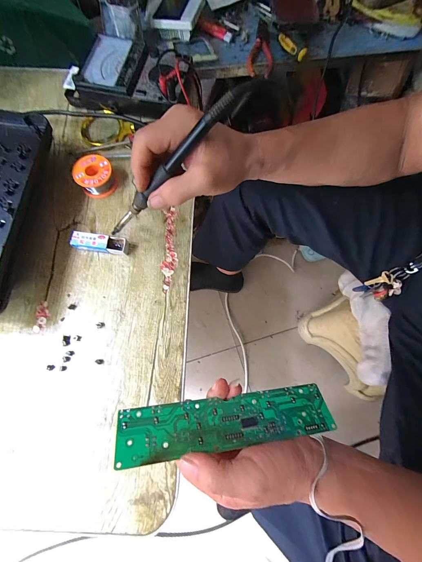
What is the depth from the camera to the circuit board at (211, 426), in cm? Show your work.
Edge pixels: (114, 443), (328, 408)
Physical size across the line of sight ≈ 20.9 cm
Size in the image = √((328 − 114)² + (443 − 408)²) = 217 px
Focal length ≈ 250 px
Depth = focal length × physical size ÷ size in the image = 250 × 20.9 ÷ 217 = 24.1 cm
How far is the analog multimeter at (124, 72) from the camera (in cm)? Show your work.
Edge pixels: (69, 71), (201, 91)
Physical size across the line of sight ≈ 22.2 cm
Size in the image = √((201 − 69)² + (91 − 71)²) = 134 px
Depth = focal length × physical size ÷ size in the image = 250 × 22.2 ÷ 134 = 41.4 cm
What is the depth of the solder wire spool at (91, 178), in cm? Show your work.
Edge pixels: (72, 176), (114, 176)
Physical size across the line of sight ≈ 6.3 cm
Size in the image = 114 − 72 = 42 px
Depth = focal length × physical size ÷ size in the image = 250 × 6.3 ÷ 42 = 37.5 cm
